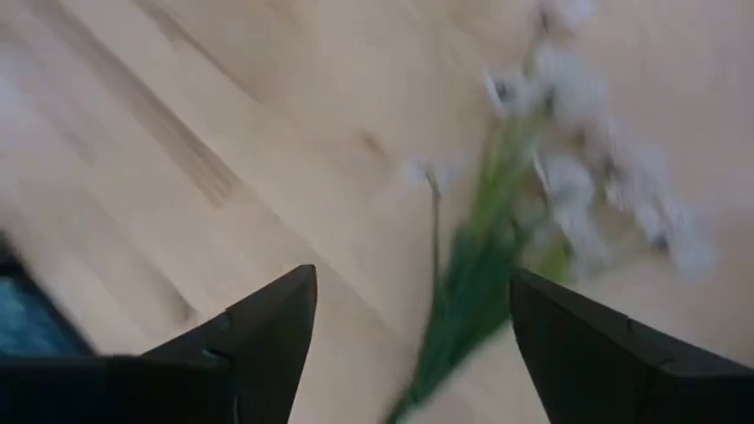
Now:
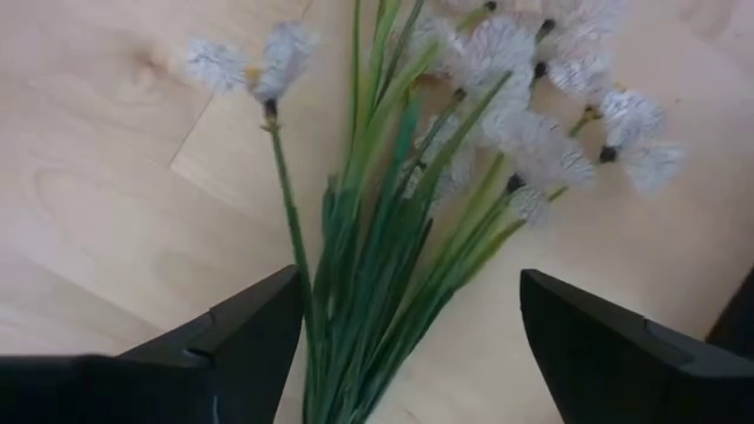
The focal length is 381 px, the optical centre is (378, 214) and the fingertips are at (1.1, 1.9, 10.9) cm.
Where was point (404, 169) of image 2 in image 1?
[504, 224]
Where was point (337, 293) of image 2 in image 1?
[450, 295]
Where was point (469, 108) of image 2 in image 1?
[549, 204]
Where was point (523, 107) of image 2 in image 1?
[580, 209]
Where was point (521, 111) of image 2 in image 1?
[577, 211]
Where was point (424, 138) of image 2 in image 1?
[520, 211]
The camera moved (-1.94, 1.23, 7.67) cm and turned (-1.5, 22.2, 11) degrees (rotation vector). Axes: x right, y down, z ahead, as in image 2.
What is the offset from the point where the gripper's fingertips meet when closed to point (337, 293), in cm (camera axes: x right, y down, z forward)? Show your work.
Match in image 1: (450, 295)
Lens distortion: small
With the camera's turn undone = (450, 295) rotated by (1.5, -22.2, -11) degrees = (315, 283)
Shift in x = 315 - 337 = -22 px
Pixels from centre = 315 - 378 = -63 px
Depth = (focal length × move right - pixels from centre × move ahead) / shift = (381 × (-1.94) - (-63) × 7.67) / (-22) = (-739.14 - (-483.21)) / (-22) = -255.93 / (-22) = 11.6 cm
Right of the camera = (x - centre x) × depth / focal length = (337 - 378) × 11.6 / 381 = -1.2 cm
Down from the camera = (y - centre y) × depth / focal length = (293 - 214) × 11.6 / 381 = 2.4 cm
From the fingertips = (right, down, depth) - fingertips = (-1.2, 2.4, 11.6) - (1.1, 1.9, 10.9) = (-2.3, 0.5, 0.7) cm
Between the fingers? maybe
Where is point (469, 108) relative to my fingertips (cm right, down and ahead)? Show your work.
Match in image 1: (549, 204)
Lens distortion: small
With the camera's turn undone = (549, 204) rotated by (1.5, -22.2, -11) degrees = (387, 179)
Shift in x = 387 - 469 = -82 px
Pixels from centre = 387 - 378 = 9 px
Depth = (focal length × move right - pixels from centre × move ahead) / shift = (381 × (-1.94) - 9 × 7.67) / (-82) = (-739.14 - 69.03) / (-82) = -808.17 / (-82) = 9.9 cm
Right of the camera = (x - centre x) × depth / focal length = (469 - 378) × 9.9 / 381 = 2.4 cm
Down from the camera = (y - centre y) × depth / focal length = (108 - 214) × 9.9 / 381 = -2.8 cm
From the fingertips = (right, down, depth) - fingertips = (2.4, -2.8, 9.9) - (1.1, 1.9, 10.9) = (1.3, -4.7, -1.0) cm
Between the fingers? no
